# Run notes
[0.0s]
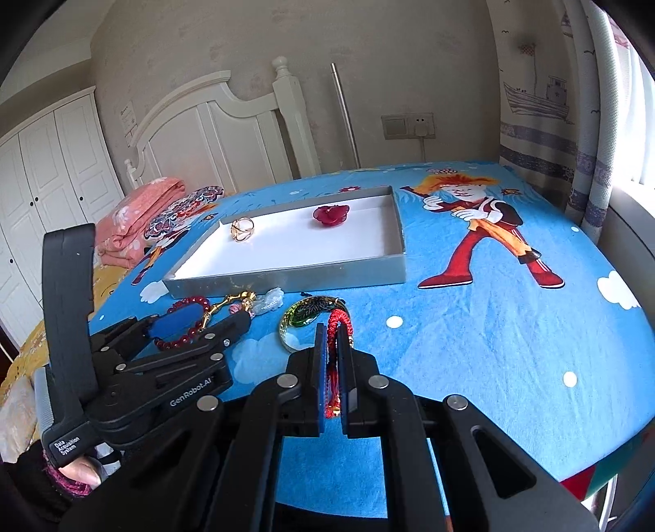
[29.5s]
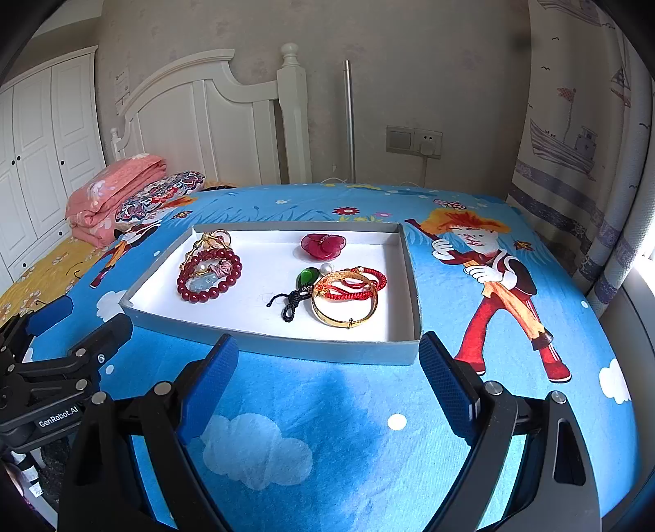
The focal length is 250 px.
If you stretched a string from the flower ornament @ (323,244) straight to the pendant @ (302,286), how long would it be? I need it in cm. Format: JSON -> {"estimate_cm": 5.6}
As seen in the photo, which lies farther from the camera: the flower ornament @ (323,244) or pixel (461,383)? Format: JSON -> {"estimate": "flower ornament @ (323,244)"}
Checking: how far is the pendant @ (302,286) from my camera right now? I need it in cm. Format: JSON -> {"estimate_cm": 24.1}
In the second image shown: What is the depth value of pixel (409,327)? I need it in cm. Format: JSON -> {"estimate_cm": 19.2}
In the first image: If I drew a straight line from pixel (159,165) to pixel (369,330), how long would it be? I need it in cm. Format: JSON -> {"estimate_cm": 159.6}
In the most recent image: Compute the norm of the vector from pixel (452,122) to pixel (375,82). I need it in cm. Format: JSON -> {"estimate_cm": 25.7}
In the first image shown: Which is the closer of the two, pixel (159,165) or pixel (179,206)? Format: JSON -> {"estimate": "pixel (179,206)"}
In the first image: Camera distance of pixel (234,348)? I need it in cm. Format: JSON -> {"estimate_cm": 20.2}
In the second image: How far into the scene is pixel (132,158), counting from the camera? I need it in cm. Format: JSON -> {"estimate_cm": 85.0}
